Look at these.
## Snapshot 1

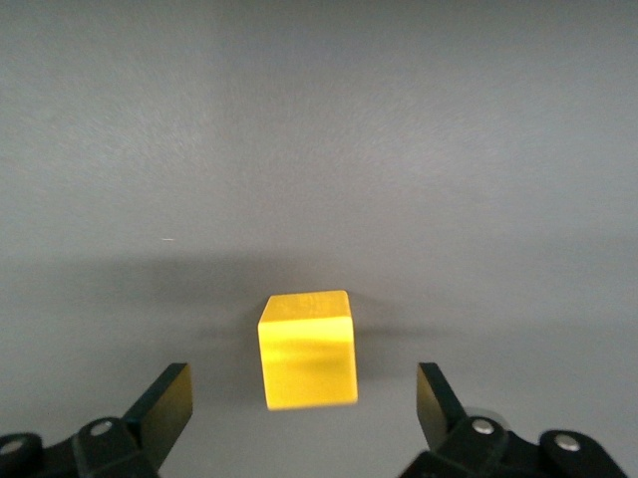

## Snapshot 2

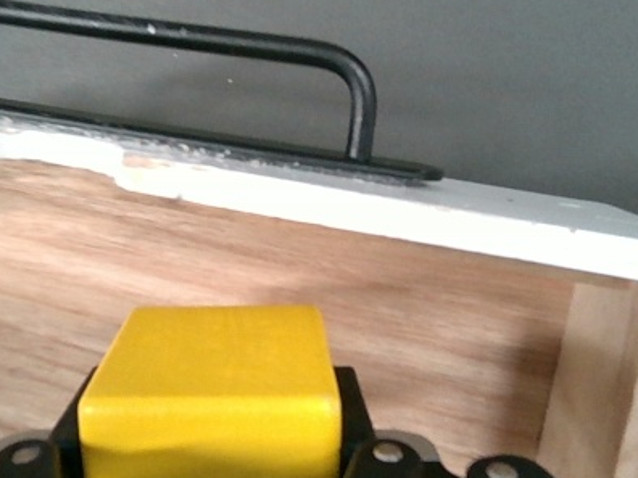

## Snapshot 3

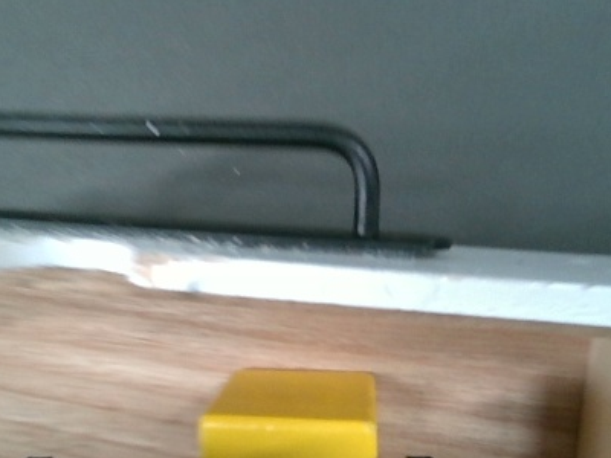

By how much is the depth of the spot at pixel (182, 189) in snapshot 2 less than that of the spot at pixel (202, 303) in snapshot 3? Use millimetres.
57 millimetres
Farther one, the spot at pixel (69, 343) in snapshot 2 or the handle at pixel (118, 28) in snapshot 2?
the spot at pixel (69, 343) in snapshot 2
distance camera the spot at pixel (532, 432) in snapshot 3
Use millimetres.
approximately 203 millimetres
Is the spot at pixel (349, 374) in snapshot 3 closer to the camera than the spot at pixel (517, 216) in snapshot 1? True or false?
true
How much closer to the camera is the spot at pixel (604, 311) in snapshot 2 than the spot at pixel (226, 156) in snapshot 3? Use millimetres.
118 millimetres
